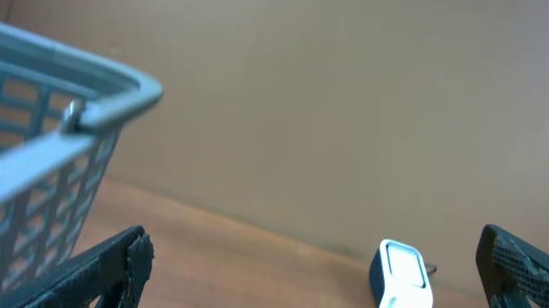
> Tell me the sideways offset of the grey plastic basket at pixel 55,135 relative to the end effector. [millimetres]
left 113
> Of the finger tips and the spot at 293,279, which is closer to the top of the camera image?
The finger tips
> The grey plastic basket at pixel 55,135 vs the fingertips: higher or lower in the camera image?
Higher
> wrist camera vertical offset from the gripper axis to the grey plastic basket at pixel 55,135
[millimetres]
up 6
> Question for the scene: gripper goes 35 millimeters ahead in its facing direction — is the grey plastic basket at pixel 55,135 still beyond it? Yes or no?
Yes
